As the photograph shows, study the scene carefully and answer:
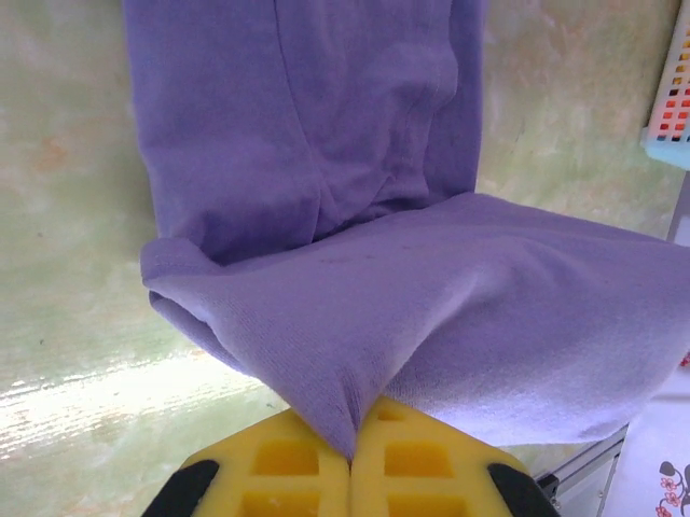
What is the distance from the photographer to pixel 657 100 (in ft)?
1.364

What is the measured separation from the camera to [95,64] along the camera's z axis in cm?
16.7

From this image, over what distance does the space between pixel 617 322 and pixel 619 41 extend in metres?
0.350

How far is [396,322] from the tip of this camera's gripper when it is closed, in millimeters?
18

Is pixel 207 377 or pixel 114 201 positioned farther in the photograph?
pixel 207 377

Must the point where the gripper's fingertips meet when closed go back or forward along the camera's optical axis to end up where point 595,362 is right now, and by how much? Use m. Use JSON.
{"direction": "forward", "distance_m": 0.034}

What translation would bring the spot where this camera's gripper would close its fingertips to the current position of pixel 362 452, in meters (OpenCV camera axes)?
(0.002, 0.001, -0.029)

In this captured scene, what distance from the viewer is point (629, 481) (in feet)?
2.241

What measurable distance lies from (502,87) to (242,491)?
1.031 feet

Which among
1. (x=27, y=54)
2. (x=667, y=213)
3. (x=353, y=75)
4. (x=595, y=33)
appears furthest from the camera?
(x=667, y=213)

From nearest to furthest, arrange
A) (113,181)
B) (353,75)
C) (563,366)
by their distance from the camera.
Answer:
(563,366) → (113,181) → (353,75)

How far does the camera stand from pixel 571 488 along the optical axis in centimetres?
60.5

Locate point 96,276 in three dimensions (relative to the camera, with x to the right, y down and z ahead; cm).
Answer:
(-11.1, 0.8, 18.8)

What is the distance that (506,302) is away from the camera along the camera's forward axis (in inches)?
4.90

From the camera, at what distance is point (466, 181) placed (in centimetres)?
28.2

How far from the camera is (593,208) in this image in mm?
423

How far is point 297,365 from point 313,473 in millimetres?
18

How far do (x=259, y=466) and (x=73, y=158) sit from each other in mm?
160

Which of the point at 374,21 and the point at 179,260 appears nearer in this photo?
the point at 179,260

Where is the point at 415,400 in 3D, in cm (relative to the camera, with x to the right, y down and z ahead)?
(1.8, 3.6, 10.8)

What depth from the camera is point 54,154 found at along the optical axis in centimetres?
16.7

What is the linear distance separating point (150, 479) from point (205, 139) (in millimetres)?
185

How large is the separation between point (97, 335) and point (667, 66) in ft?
1.720

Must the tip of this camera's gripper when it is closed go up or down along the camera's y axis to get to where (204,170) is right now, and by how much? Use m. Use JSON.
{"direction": "up", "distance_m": 0.068}

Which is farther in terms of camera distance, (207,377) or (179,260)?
(207,377)

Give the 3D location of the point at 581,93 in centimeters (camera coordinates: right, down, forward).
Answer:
(20.1, -14.1, 35.7)

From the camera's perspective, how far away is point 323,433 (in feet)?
0.235
